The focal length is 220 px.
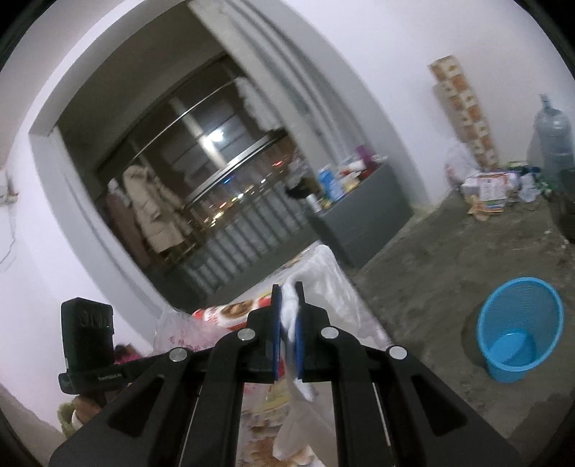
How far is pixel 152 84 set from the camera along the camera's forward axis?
2.034 meters

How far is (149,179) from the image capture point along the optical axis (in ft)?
6.660

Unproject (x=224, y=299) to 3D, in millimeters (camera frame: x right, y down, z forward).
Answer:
(-667, 684, 2352)

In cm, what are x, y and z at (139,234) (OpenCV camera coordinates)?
(-151.5, -3.8, 196.8)

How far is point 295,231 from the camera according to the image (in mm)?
2696

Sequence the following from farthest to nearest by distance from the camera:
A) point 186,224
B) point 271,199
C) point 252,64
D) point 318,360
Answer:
1. point 271,199
2. point 186,224
3. point 252,64
4. point 318,360

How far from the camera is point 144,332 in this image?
1275 millimetres

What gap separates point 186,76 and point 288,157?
5.874ft

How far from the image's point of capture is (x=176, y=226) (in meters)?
2.068

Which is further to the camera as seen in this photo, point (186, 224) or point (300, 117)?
point (186, 224)

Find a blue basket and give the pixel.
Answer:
[518, 331]

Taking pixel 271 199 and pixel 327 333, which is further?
pixel 271 199

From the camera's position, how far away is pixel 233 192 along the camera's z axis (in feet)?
8.304

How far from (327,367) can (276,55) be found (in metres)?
1.678

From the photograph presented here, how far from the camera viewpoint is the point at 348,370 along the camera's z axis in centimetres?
6.0

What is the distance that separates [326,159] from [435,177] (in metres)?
0.745

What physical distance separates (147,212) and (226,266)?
1242mm

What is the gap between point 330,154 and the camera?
56.43 inches
